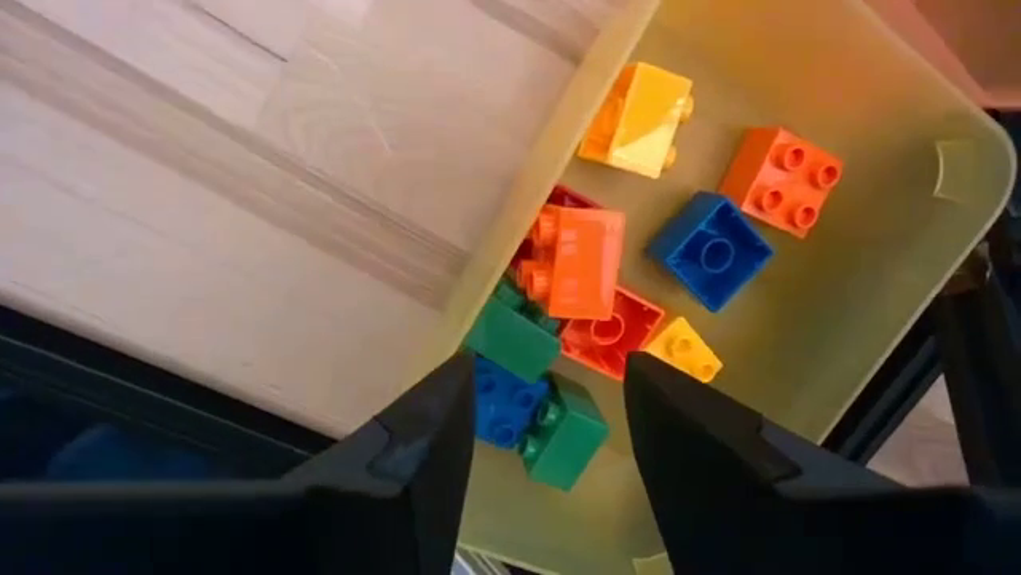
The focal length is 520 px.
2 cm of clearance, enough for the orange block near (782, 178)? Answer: no
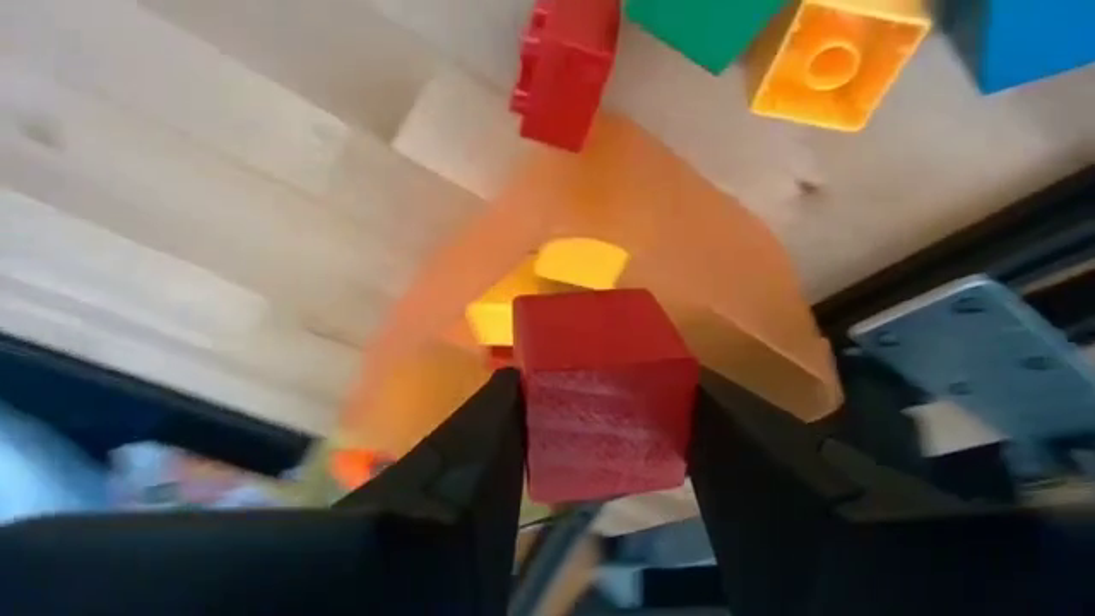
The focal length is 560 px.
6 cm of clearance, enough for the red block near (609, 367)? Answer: yes
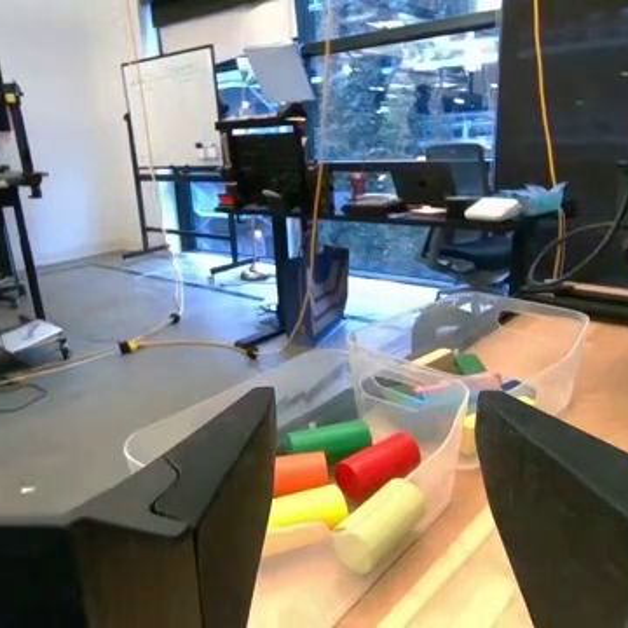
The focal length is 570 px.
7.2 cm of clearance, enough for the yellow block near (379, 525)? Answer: yes
